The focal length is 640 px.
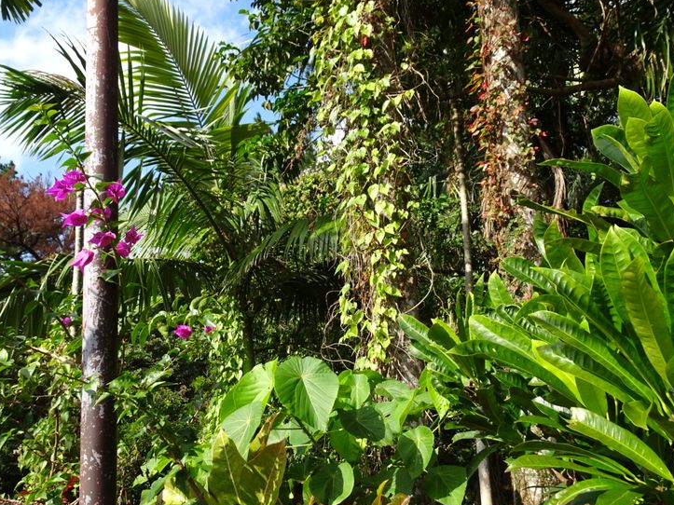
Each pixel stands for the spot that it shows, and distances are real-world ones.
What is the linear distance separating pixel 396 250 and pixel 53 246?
44.6 feet

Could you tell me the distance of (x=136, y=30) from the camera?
4960 mm

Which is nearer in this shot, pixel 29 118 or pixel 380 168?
pixel 380 168

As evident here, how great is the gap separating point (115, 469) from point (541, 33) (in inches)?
202

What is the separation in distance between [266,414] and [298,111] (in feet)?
11.4

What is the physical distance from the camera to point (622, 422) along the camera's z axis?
1.39m

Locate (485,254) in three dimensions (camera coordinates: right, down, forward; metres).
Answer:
(1.11, 0.02, 4.85)

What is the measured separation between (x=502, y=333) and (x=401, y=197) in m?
1.77

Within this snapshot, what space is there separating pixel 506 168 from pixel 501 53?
2.34 ft

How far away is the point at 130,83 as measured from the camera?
3.24 metres

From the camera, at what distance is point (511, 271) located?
164cm

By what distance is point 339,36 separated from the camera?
3.34m

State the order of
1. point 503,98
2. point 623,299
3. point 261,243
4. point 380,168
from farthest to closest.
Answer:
point 261,243 > point 503,98 > point 380,168 > point 623,299

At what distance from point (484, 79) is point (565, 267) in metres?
2.56

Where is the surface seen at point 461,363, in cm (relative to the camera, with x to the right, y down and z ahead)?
(31, 28, 159)

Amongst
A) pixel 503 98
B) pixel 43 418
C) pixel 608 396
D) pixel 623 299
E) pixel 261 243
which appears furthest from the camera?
pixel 261 243

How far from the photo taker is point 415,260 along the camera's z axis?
3.14 meters

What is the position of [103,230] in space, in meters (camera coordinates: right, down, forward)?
(-0.59, -0.06, 1.60)

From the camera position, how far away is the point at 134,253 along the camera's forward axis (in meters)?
4.43

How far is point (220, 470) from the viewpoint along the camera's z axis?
4.78 ft

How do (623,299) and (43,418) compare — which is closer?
(623,299)

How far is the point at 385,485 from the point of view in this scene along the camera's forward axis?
1639mm

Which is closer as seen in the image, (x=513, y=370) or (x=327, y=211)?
(x=513, y=370)
